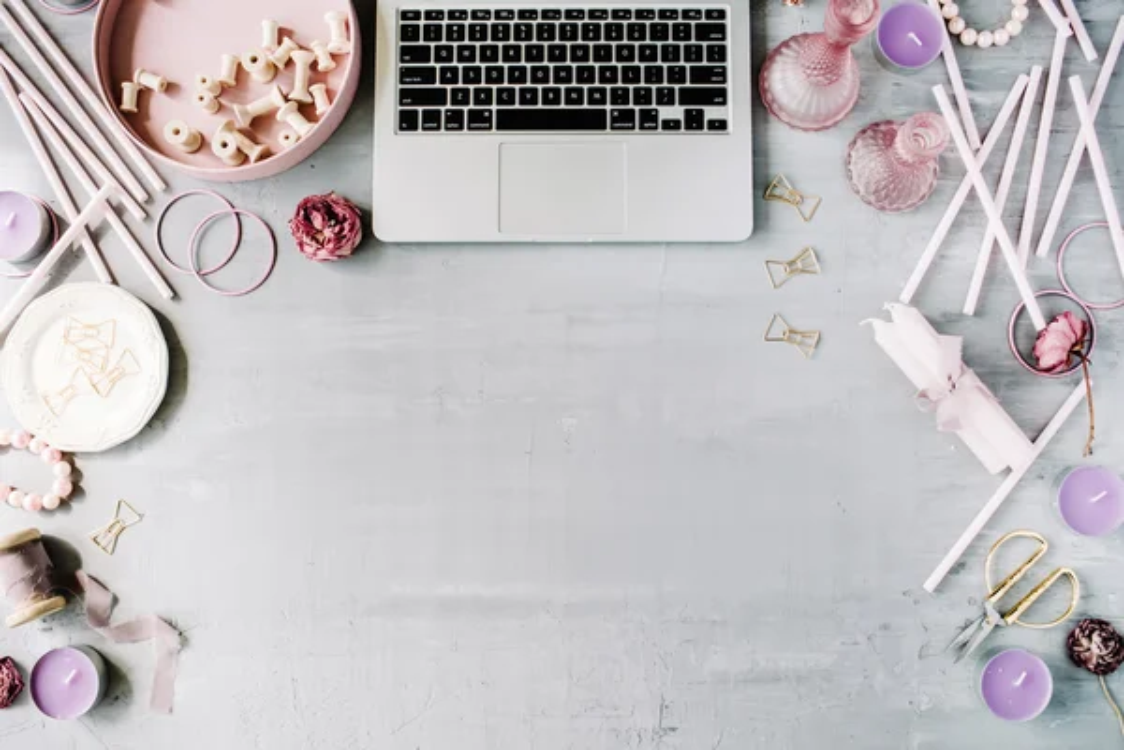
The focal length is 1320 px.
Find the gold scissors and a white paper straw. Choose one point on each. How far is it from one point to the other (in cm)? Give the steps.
Gold scissors: at (1023, 604), depth ≈ 103.1 cm
White paper straw: at (1003, 188), depth ≈ 105.9 cm
Gap in the image plane ≈ 32.9 cm
Depth gap = 105.9 - 103.1 = 2.8 cm
Straight-line distance = sqrt(gap in the image plane^2 + depth gap^2) = sqrt(32.9^2 + 2.8^2) = 33.0 cm
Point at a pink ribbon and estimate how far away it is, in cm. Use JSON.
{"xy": [137, 636], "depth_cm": 103.6}
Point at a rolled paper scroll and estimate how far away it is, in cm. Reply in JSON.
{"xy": [952, 389], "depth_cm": 101.8}
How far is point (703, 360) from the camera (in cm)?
105.1
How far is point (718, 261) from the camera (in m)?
1.06
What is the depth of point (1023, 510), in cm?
104.4
